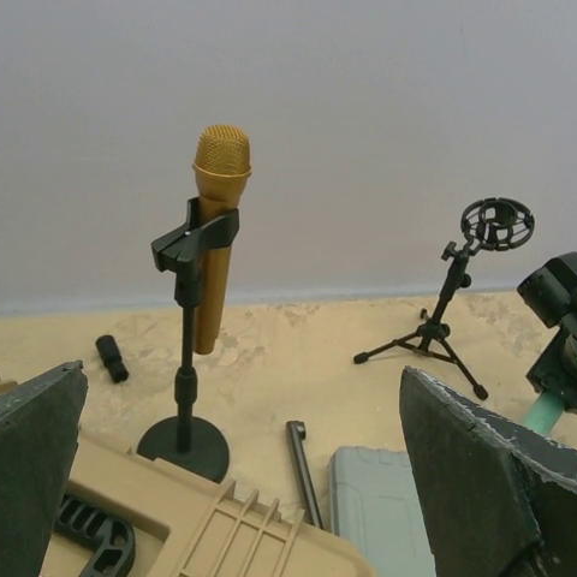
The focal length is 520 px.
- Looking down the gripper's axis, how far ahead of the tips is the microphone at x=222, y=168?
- approx. 0.270 m
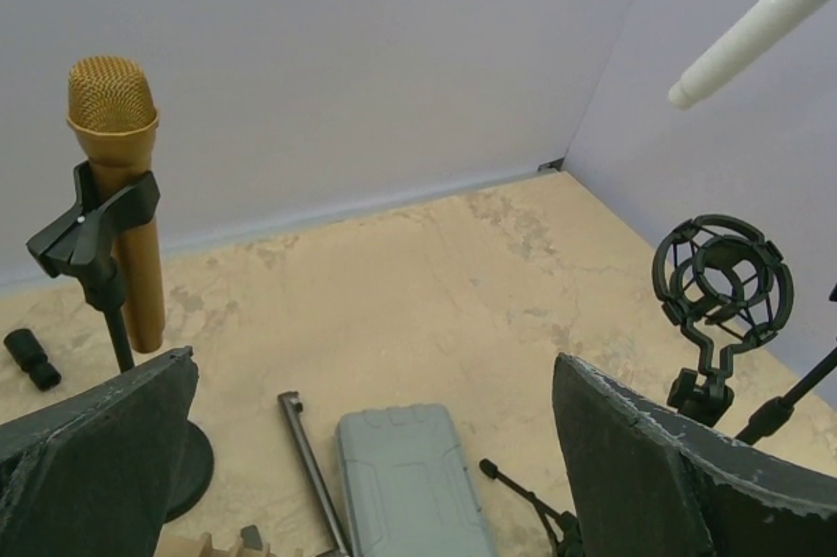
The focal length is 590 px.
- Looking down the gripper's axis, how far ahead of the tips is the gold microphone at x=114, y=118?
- approx. 0.201 m
